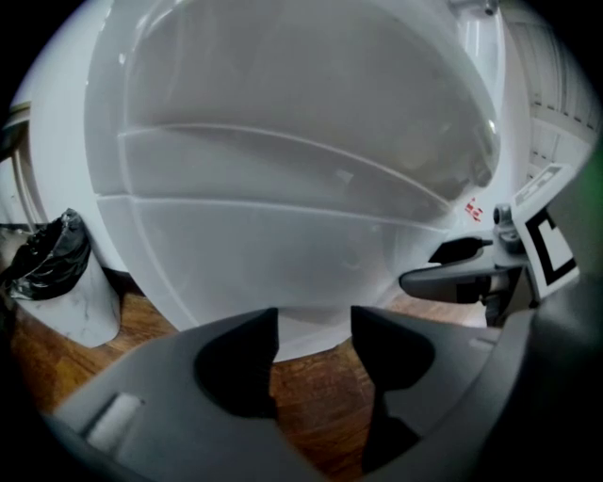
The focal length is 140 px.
[request] How far is pixel (423, 290) from where the picture was taken, in m? Roughly is fine.
[reply] 0.10
[request] distance from camera to pixel (403, 279), in m? Roughly is fine.
[reply] 0.12
